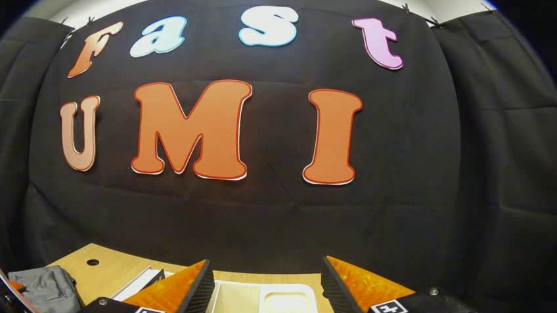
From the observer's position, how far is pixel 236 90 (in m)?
0.543

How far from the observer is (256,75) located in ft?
1.805

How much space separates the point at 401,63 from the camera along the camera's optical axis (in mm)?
601

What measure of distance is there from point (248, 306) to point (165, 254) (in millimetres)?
449

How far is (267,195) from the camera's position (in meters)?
0.578

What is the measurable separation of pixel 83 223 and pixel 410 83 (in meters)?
1.405

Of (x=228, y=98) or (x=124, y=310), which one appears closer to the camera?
(x=124, y=310)

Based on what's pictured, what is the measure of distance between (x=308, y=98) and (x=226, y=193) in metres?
0.379

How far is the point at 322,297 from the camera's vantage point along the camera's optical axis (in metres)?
0.482

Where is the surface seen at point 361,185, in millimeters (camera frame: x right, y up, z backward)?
(251, -93, -596)

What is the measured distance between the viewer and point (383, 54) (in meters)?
0.591

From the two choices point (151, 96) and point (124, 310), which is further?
point (151, 96)

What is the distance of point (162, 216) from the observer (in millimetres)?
573

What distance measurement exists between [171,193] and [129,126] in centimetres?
27.7

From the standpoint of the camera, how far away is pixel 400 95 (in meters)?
0.599

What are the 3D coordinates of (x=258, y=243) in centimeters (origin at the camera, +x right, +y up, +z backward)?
(-5.8, -30.2, -60.0)

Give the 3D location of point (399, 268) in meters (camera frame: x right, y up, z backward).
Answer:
(0.503, -0.483, -0.631)

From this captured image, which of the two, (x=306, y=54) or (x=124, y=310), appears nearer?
(x=124, y=310)

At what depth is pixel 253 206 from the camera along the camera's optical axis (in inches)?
22.86

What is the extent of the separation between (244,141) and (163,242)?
482 millimetres

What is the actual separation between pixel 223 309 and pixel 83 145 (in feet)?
2.434
